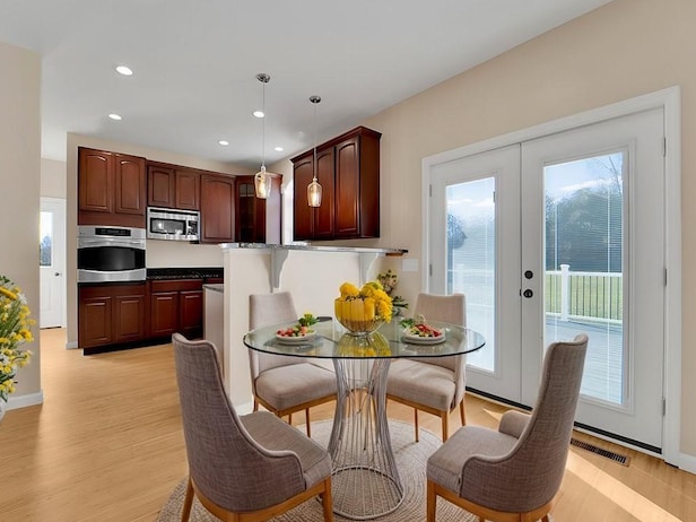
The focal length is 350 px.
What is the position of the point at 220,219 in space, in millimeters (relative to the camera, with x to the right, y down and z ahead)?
(-2015, -655, 5522)

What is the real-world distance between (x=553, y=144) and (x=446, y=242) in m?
1.13

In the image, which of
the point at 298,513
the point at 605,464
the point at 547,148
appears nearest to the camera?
the point at 298,513

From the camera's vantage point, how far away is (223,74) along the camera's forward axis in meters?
3.03

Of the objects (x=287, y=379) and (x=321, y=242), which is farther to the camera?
(x=321, y=242)

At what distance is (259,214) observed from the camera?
557cm

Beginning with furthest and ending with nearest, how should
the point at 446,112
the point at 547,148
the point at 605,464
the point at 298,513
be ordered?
1. the point at 446,112
2. the point at 547,148
3. the point at 605,464
4. the point at 298,513

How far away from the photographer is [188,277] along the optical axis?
16.7ft

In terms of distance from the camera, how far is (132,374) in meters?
3.57

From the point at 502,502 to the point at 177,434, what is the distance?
209cm

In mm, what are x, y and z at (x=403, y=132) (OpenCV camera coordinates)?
(569, -1308, 3556)

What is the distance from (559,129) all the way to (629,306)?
125cm

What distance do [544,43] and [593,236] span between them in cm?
144

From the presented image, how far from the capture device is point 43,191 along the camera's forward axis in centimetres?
567

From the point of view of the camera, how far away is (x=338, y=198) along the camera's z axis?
389cm

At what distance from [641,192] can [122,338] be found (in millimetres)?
5410

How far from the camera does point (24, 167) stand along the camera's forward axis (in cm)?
276

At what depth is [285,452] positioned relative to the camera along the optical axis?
1.14 metres

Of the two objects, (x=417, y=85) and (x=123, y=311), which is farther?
(x=123, y=311)

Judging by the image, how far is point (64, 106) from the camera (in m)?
3.75

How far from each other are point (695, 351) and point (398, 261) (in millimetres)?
2215

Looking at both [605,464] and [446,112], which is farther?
[446,112]

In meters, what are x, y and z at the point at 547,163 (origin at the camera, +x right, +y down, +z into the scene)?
(1.44, -0.71, 2.52)
